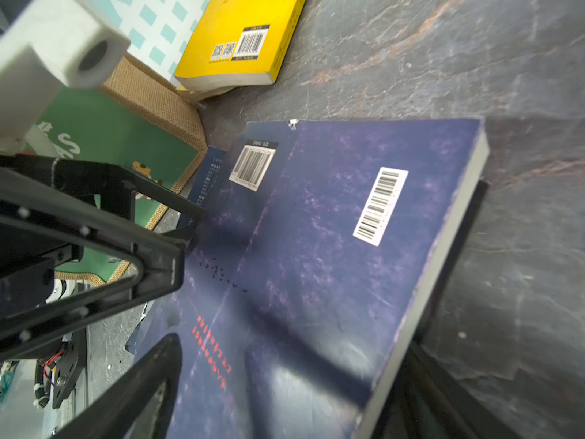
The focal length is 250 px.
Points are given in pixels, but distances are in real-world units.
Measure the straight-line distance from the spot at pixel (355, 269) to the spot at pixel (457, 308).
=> 1.7 inches
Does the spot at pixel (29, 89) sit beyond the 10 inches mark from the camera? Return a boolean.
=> false
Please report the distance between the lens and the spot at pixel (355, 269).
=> 3.5 inches
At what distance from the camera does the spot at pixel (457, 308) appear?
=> 3.7 inches
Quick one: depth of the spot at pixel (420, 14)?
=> 5.9 inches
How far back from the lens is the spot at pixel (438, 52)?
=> 5.3 inches
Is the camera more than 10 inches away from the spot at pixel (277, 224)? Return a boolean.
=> false
